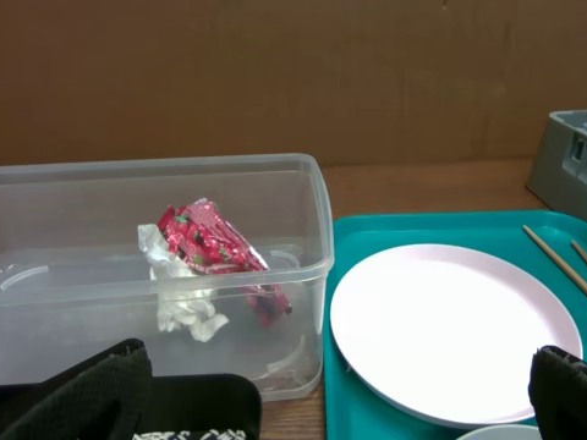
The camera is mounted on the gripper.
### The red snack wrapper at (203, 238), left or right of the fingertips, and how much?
left: 11 centimeters

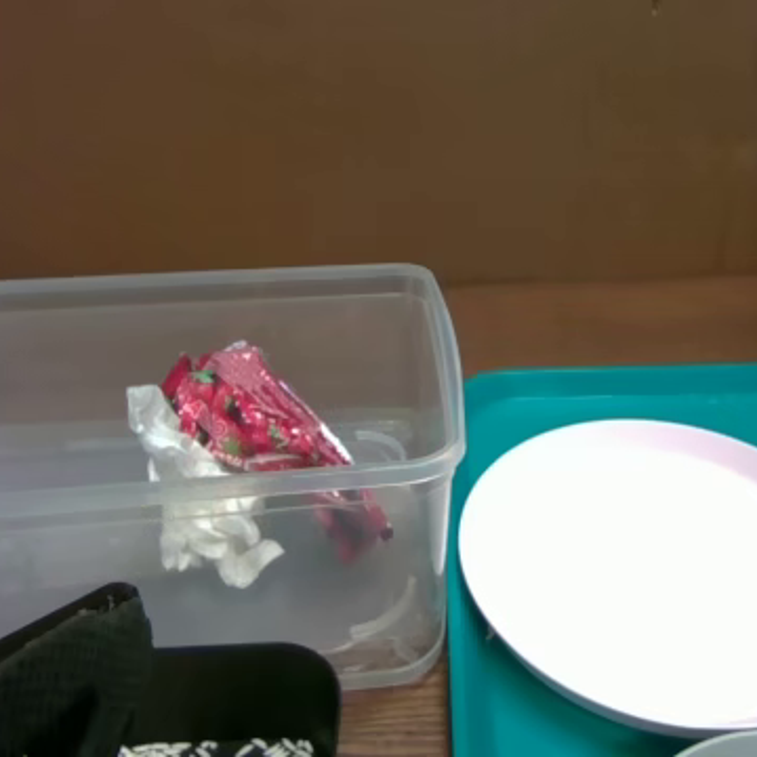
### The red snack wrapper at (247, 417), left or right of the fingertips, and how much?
left: 11 centimeters

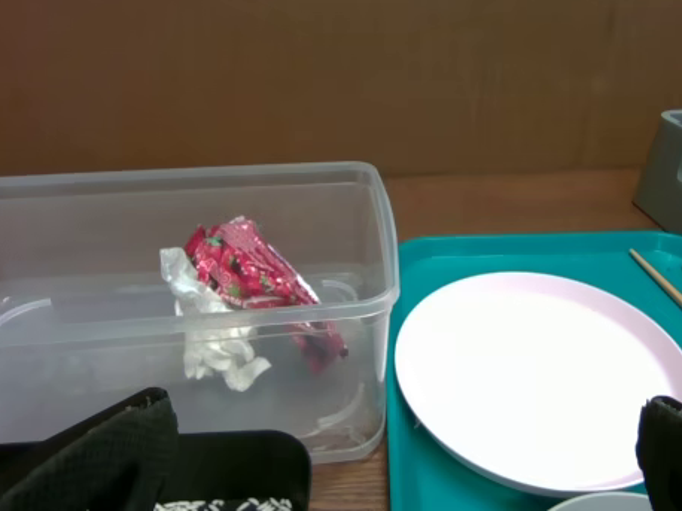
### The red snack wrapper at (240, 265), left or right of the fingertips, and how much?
left: 11 centimeters

